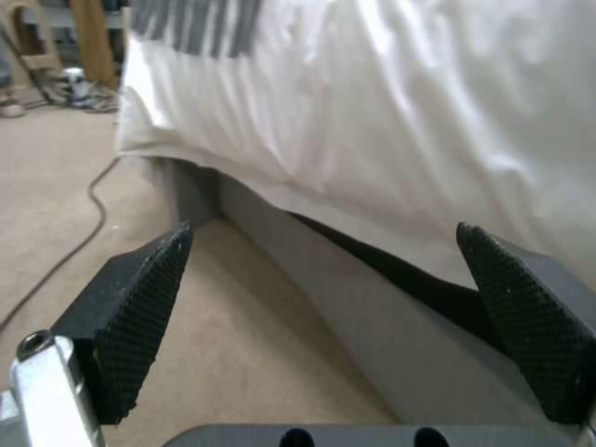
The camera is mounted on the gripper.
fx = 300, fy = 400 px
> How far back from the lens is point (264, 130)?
46.9 cm from the camera.
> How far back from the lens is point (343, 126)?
36.9 cm from the camera.
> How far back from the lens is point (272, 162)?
47.6 cm from the camera.
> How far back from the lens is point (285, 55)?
42.0 cm from the camera.
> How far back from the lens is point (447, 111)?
27.9 cm from the camera.
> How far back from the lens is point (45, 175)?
110.2 cm from the camera.
